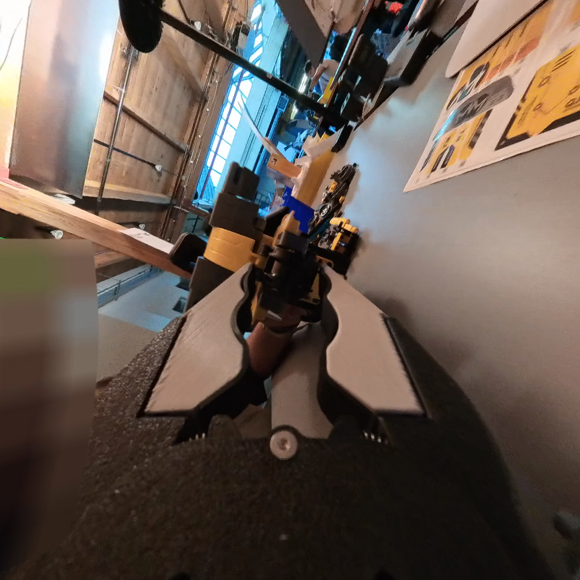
The spot at pixel (487, 200) appears at a camera distance of 157mm.
The camera sees the spot at pixel (391, 350) at a depth of 80mm.
Between the spot at pixel (198, 517) and the spot at pixel (469, 211), the one closer to the camera is the spot at pixel (198, 517).
From where the picture was taken, the spot at pixel (103, 53) is about 2046mm away.
From the lens, the spot at pixel (230, 385) is about 68mm away.
